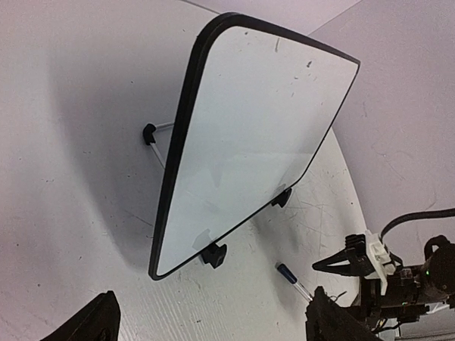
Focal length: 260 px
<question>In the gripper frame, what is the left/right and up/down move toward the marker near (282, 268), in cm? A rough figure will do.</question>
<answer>10 centimetres to the right and 18 centimetres down</answer>
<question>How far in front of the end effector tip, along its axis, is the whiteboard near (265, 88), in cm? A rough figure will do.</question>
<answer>9 centimetres</answer>
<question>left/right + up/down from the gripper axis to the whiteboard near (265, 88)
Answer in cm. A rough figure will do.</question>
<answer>3 centimetres to the right and 7 centimetres up</answer>
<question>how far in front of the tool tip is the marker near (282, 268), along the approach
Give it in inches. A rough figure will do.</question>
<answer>8 inches</answer>
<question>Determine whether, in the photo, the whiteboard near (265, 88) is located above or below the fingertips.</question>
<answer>above</answer>
